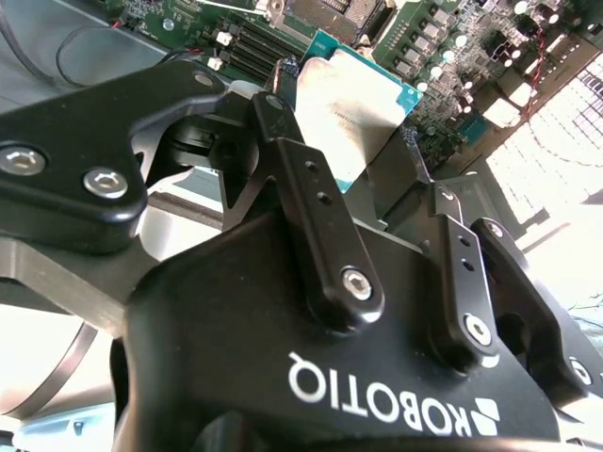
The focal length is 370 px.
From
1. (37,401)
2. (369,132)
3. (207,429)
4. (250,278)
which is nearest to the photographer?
(207,429)

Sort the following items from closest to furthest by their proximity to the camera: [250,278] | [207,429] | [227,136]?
[207,429] → [250,278] → [227,136]

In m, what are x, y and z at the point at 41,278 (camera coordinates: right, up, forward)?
(-0.052, -0.012, 0.074)

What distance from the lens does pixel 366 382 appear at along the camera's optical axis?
2.68 inches

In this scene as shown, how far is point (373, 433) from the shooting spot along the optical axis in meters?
0.062

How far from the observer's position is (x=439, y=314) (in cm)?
8.5

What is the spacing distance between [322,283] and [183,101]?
6.5 centimetres

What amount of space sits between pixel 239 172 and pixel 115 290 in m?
0.063

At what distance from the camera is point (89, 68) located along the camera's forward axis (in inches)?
10.79

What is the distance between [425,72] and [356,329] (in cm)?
26.3

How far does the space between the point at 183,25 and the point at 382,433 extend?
11.34 inches

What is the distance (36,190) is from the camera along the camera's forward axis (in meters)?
0.065

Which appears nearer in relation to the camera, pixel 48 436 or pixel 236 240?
pixel 236 240

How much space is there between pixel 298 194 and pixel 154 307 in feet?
0.131

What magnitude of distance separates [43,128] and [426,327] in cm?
9.2

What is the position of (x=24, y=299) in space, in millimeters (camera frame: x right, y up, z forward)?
(-63, -18, 84)

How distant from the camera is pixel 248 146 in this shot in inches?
4.74

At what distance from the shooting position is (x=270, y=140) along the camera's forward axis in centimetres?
10.4

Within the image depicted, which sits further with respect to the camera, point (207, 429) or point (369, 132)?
point (369, 132)

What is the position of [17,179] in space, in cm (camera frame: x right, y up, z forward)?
(-4.9, 0.7, 6.4)

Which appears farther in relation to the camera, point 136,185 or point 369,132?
point 369,132

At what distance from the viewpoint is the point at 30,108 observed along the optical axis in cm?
7.7

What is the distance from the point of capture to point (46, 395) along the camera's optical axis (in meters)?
0.270
